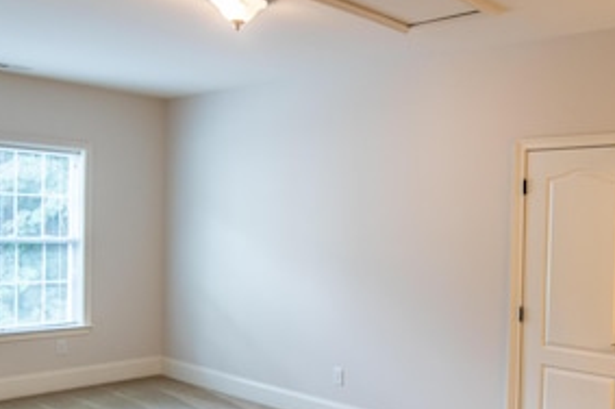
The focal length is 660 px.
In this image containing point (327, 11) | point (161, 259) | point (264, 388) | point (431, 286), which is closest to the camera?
point (327, 11)

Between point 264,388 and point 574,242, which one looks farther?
point 264,388

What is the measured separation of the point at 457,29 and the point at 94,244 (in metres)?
3.89

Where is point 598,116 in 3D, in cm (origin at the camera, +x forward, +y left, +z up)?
(397, -171, 51)

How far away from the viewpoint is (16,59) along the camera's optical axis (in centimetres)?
518

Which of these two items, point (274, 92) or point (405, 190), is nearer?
point (405, 190)

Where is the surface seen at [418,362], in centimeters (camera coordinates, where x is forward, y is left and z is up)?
(468, -79, -113)

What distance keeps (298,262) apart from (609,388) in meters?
2.56

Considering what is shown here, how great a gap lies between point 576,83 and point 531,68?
0.31 metres

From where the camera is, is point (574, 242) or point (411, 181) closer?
point (574, 242)

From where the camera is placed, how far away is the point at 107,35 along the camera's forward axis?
440cm

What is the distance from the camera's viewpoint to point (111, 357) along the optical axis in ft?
20.8

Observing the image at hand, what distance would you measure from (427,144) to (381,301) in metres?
1.19

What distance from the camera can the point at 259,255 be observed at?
19.1ft

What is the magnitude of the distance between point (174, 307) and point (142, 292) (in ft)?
1.18

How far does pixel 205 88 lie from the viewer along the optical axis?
616 cm

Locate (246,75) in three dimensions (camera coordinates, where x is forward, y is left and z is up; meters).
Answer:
(5.57, 0.51, 1.05)

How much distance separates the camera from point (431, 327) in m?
4.62

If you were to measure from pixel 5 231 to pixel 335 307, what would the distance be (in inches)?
117

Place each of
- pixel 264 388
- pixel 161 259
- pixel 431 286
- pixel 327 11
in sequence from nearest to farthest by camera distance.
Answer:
pixel 327 11 → pixel 431 286 → pixel 264 388 → pixel 161 259

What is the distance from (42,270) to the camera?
600 cm

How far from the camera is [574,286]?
4.00 m

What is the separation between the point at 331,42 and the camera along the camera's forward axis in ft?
14.8
